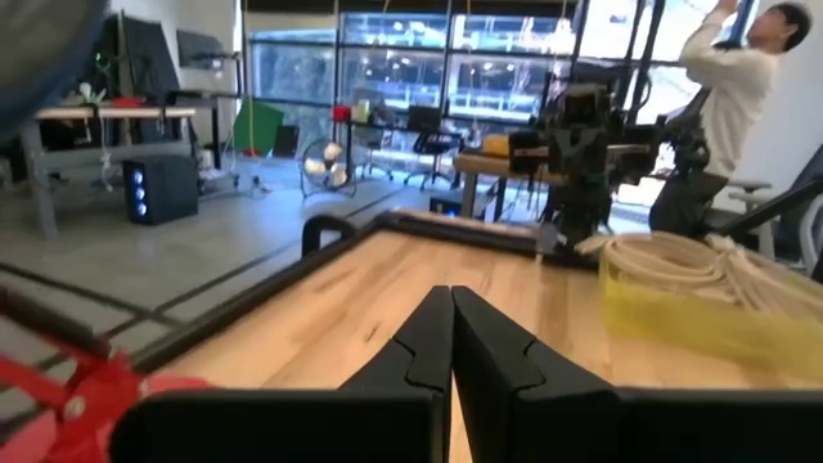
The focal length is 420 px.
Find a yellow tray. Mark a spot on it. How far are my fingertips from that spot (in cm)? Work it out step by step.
Where the fingertips would meet: at (452, 308), depth ~ 11.0 cm
Yellow tray: at (769, 340), depth ~ 46.0 cm
Forward = object depth - fingertip depth = 46.0 - 11.0 = 35.0 cm
Right of the fingertips ~ 38.7 cm
Down from the fingertips ~ 9.8 cm
Total distance = sqrt(forward**2 + right**2 + down**2) = sqrt(35.0**2 + 38.7**2 + 9.8**2) = 53.1 cm
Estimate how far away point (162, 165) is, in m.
3.197
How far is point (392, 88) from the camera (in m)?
5.038
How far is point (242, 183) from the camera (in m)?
4.659
